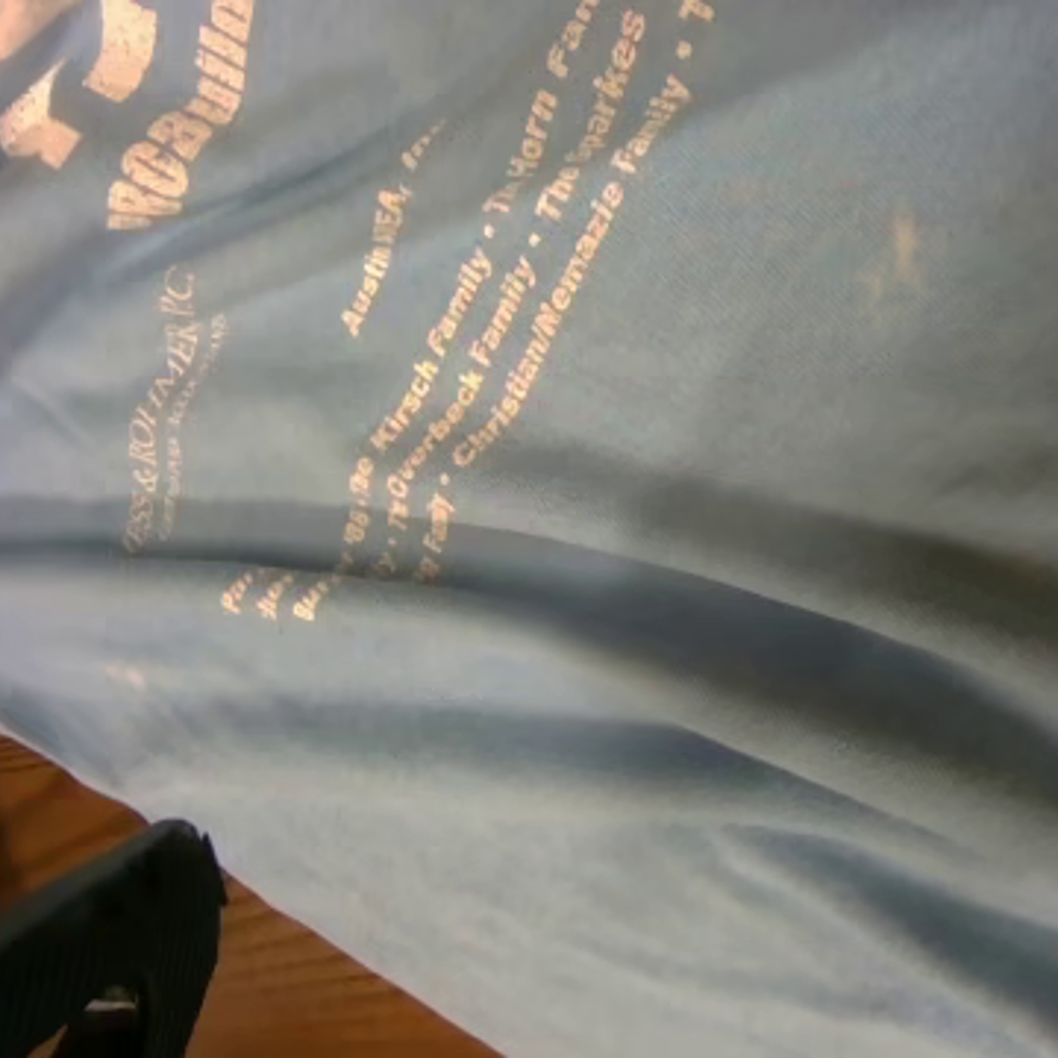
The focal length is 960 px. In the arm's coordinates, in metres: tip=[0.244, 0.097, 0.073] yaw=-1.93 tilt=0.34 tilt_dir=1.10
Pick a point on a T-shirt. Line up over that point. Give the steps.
T-shirt: pixel (686, 468)
Where the gripper would land: (823, 553)
Offset right in the image ≈ -0.026 m
Offset up in the image ≈ 0.013 m
Image right, in the arm's axes = (cos(yaw), sin(yaw)) = (cos(-1.93), sin(-1.93)) = (-0.352, -0.936)
Image up, in the arm's axes = (-sin(yaw), cos(yaw)) = (0.936, -0.352)
Move = offset right × image right + offset up × image up = -0.026 × (-0.352, -0.936) + 0.013 × (0.936, -0.352) = (0.021, 0.020) m
Target = tip + move = (0.244, 0.097) + (0.021, 0.020) = (0.265, 0.117) m
Length of the move = √(0.021² + 0.020²) = 0.029 m
Lined up before moving (within 0.02 m)? 0.029 ≥ 0.02, so no
